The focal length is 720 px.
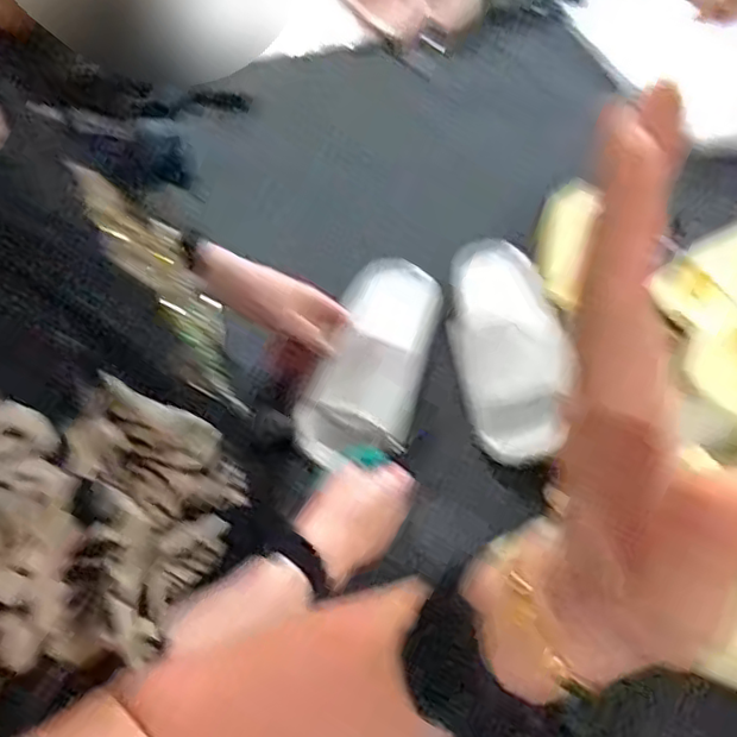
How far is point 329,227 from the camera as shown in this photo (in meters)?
1.212

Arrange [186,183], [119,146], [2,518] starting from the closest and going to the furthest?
[2,518], [119,146], [186,183]

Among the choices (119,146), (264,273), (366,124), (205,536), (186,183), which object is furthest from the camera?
(366,124)

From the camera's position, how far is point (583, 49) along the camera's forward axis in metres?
1.141

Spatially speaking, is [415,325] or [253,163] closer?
[415,325]

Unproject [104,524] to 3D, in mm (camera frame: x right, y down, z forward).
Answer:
(-119, 71, 325)

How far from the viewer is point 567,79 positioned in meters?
1.152

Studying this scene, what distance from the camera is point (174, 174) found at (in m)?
1.053

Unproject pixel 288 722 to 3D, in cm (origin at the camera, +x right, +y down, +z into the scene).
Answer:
(-3.7, 16.3, 33.1)

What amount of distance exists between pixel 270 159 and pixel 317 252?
0.169m

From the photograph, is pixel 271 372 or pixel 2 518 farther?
pixel 271 372

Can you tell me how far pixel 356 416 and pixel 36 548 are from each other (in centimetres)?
47.0

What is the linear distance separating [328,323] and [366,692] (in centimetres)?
46.6

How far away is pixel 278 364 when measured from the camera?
74.4cm

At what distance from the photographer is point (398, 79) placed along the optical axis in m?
1.182

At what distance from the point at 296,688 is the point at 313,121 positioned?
998mm

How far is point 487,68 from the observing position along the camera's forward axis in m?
1.177

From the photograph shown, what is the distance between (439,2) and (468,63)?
0.369 ft

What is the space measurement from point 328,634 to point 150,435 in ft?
0.459

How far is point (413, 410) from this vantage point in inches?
29.94

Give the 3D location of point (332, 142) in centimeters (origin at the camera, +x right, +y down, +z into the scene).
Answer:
(-5.9, -37.1, 117.8)

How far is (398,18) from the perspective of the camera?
1.198 metres

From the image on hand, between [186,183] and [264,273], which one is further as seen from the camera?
[186,183]
